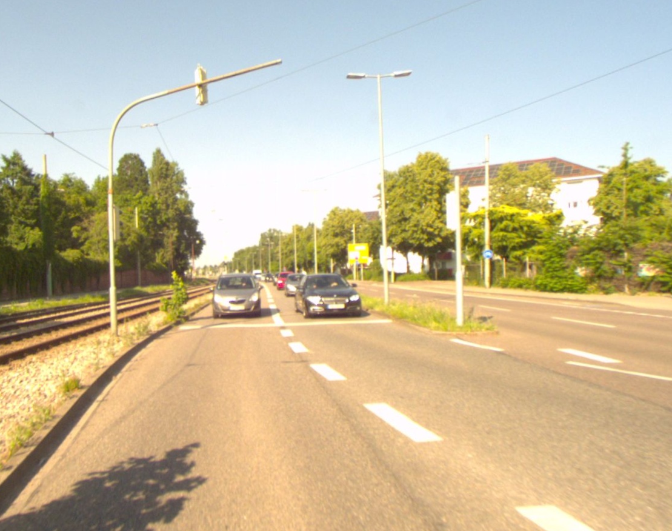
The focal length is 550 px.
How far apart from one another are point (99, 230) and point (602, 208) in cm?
5917

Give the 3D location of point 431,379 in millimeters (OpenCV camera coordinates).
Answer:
(1268, 1689, 8505)

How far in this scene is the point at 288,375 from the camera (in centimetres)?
886

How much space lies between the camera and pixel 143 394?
7.33 meters

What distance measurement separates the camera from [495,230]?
4198 cm

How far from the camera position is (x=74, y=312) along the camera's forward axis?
24.2 m

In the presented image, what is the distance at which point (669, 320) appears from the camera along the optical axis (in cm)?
1847

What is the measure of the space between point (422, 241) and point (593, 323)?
49972mm

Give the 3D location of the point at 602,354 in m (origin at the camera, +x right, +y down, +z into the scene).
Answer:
(4.67, 1.66, 11.27)

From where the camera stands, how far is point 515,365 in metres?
9.80

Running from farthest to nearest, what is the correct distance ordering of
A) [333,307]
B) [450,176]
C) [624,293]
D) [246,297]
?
[450,176]
[624,293]
[246,297]
[333,307]

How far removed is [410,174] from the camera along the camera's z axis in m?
70.6

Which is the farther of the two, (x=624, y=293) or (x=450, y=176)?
(x=450, y=176)

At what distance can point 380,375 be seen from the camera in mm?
8863

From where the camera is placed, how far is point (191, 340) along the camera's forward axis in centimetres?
1352

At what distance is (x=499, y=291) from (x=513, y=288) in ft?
6.94

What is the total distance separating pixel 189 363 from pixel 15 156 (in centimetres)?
7520

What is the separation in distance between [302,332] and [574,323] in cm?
783

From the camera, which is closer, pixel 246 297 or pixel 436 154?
pixel 246 297

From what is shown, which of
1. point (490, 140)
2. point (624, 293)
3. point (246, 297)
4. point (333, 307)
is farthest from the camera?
point (490, 140)

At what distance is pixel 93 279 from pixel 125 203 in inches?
1156

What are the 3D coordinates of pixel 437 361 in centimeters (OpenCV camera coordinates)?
(162, 170, 1019)
